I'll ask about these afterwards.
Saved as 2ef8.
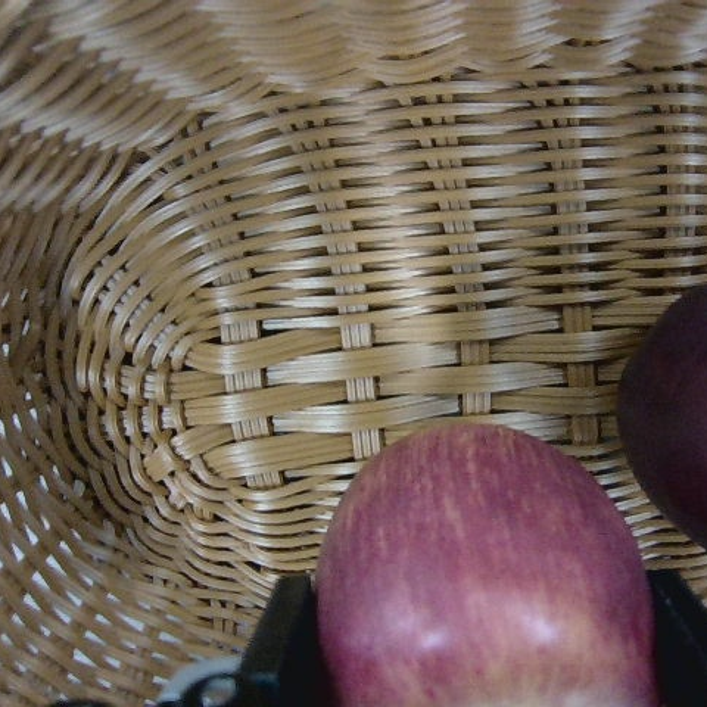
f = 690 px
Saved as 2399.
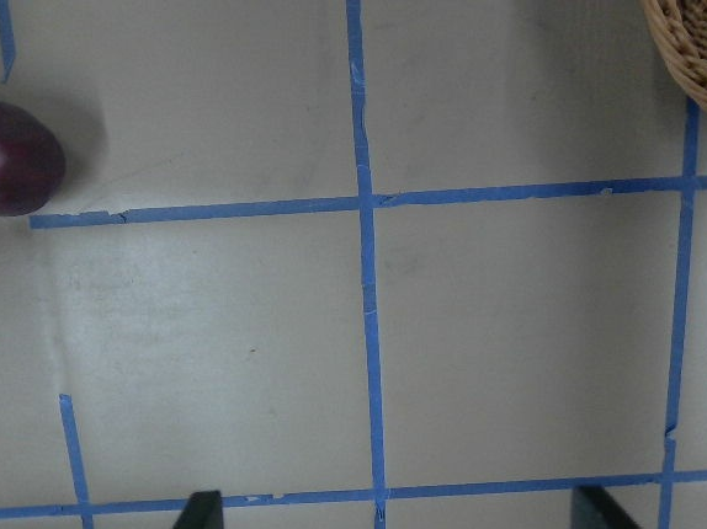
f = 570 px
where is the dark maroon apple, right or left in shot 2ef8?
right
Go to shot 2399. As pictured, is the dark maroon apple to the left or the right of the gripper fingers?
left
